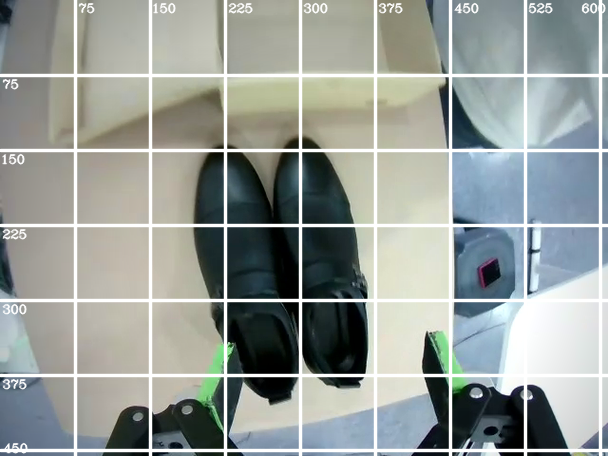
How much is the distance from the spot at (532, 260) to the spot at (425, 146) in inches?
58.8 in
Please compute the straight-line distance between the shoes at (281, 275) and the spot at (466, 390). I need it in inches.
10.0 in
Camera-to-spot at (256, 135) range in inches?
14.8 in
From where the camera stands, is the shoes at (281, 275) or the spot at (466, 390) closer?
the spot at (466, 390)
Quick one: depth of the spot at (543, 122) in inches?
15.9 in
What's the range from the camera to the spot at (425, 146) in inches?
16.2 in
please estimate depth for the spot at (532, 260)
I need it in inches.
58.4 in
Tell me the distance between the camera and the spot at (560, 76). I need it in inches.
12.7 in
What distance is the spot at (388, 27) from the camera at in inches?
14.5 in
